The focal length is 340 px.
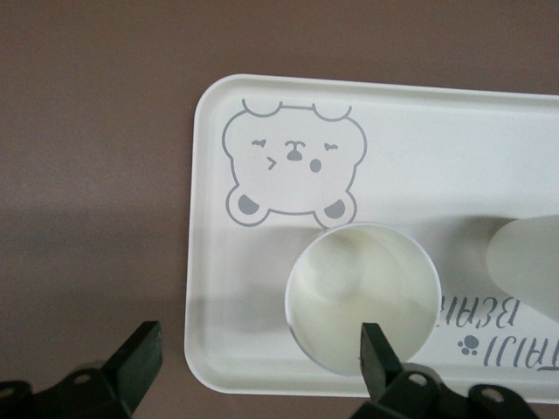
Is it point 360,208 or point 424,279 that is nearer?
point 424,279

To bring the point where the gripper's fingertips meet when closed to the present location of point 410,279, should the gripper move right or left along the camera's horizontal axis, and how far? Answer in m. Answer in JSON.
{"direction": "right", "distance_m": 0.086}

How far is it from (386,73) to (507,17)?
0.326ft

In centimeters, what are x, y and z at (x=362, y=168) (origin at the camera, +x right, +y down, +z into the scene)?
(5.8, -3.2, 24.5)

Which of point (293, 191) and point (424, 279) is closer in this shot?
point (424, 279)

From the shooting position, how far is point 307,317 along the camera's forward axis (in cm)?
22.4

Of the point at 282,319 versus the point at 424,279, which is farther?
the point at 282,319

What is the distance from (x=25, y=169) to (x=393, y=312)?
0.272m

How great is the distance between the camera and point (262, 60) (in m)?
0.243

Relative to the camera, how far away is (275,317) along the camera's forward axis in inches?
9.65

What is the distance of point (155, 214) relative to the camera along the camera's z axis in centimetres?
24.3

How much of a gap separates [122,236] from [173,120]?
0.092m

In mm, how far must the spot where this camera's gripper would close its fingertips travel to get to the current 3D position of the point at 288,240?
92

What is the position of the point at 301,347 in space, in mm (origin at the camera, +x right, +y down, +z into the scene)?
(9, 64, 161)

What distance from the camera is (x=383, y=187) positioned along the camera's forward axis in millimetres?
246

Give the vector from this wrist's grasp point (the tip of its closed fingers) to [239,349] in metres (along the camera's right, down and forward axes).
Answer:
(-0.021, 0.037, 0.081)

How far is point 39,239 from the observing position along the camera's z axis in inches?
9.49

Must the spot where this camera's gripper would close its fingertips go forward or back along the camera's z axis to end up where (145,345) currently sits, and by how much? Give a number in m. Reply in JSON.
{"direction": "back", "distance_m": 0.030}

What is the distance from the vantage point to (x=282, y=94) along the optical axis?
241 mm

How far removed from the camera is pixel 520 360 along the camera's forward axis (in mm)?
254

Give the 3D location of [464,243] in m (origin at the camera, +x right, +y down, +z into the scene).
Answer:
(0.134, 0.022, 0.249)

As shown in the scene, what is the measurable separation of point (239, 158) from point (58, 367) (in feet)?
0.656

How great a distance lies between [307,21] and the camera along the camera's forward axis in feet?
0.800

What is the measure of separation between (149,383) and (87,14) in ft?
0.817

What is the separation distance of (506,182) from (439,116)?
7.0 centimetres
